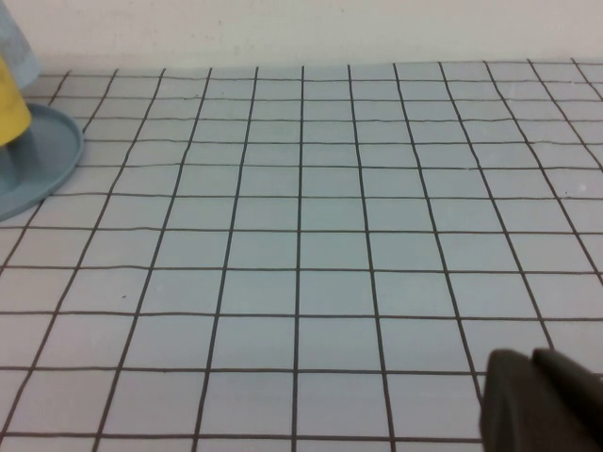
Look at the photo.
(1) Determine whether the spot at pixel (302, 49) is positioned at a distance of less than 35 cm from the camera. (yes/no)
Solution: No
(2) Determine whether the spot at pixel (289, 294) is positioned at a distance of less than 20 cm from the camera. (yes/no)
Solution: No
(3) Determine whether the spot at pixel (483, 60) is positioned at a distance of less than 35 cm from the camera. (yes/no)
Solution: No
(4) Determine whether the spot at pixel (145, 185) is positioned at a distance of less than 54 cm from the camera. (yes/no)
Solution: Yes
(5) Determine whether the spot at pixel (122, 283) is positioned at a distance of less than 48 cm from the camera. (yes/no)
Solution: Yes
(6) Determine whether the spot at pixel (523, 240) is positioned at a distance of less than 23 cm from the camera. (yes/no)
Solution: No
